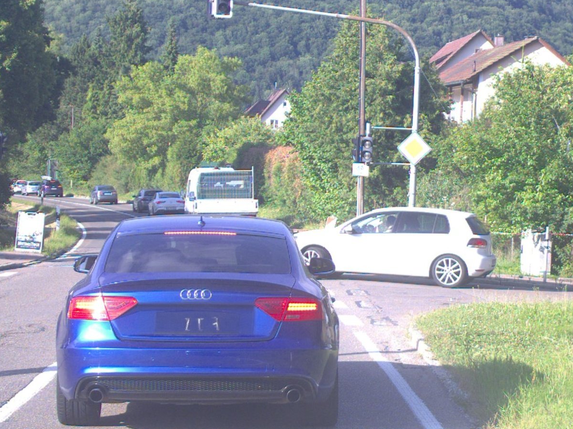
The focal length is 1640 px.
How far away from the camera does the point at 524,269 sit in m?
37.9

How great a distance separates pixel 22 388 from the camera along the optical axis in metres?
13.1

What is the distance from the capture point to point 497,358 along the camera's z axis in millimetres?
15676

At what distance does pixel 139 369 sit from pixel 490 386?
14.3 feet

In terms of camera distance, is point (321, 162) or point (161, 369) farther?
point (321, 162)

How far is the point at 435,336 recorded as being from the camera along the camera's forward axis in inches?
678

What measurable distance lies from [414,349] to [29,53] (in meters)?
62.5

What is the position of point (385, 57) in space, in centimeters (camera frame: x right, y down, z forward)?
(371, -587, 6166)

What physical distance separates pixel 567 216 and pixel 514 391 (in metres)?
23.8

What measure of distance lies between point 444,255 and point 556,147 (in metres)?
6.50

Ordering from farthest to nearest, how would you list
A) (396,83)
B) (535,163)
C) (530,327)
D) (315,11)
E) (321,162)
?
(321,162) → (396,83) → (315,11) → (535,163) → (530,327)

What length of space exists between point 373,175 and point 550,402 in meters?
47.9

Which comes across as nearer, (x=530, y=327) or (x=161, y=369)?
(x=161, y=369)

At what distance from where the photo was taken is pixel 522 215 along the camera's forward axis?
37.7 m

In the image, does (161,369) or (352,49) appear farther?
(352,49)

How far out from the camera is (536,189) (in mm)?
35973

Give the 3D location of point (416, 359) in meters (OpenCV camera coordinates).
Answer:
(1.28, 1.42, 16.13)

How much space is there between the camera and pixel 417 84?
6318cm

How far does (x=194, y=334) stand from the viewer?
9.91 m

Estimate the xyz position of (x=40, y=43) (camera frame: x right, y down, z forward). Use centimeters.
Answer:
(-1173, -811, 7876)

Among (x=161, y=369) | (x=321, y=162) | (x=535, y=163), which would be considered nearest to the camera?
(x=161, y=369)

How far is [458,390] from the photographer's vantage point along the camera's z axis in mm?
13513

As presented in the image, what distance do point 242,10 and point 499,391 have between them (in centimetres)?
2717
